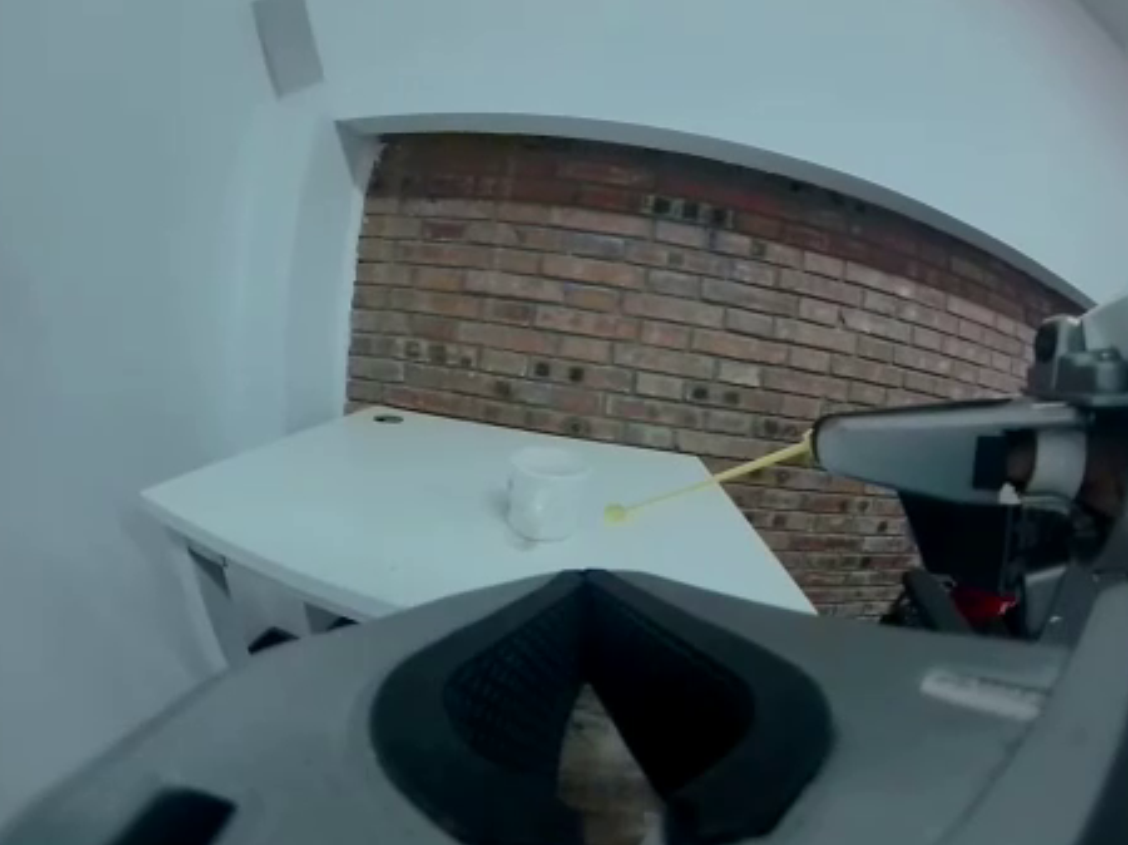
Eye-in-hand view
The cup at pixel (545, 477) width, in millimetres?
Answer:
I'd say 82 millimetres.
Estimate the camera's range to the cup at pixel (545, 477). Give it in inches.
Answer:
It's about 15.7 inches away.
